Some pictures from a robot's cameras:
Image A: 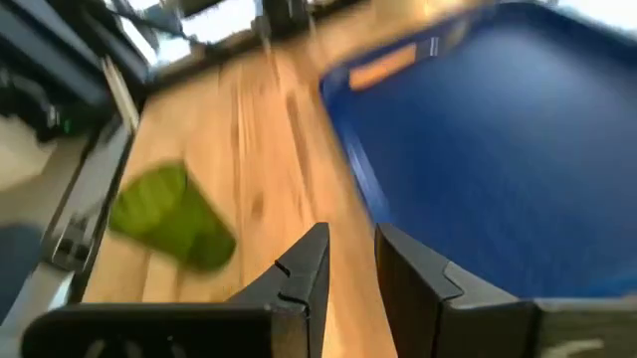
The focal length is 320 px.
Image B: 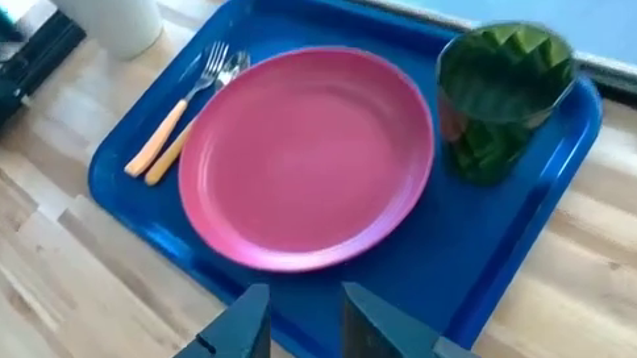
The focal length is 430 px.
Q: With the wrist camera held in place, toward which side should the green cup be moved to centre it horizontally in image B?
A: left
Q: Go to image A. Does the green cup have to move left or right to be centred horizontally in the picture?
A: right
